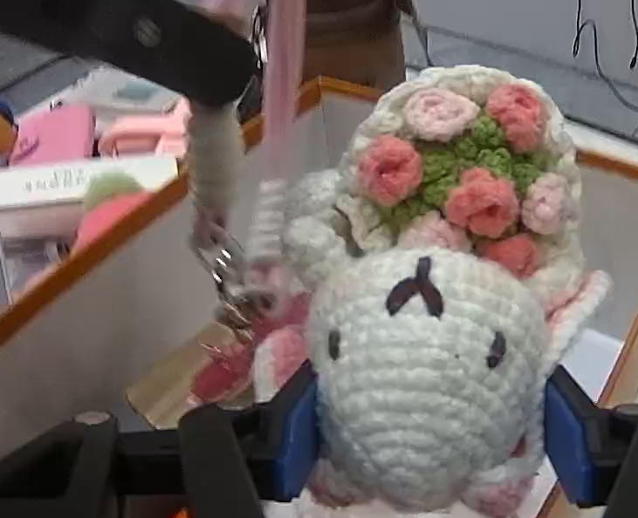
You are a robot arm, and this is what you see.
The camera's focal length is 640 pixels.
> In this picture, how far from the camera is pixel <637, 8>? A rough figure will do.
Roughly 1160 mm.
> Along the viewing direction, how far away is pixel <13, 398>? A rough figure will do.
Roughly 264 mm.
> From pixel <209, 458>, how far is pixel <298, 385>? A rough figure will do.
Roughly 39 mm.
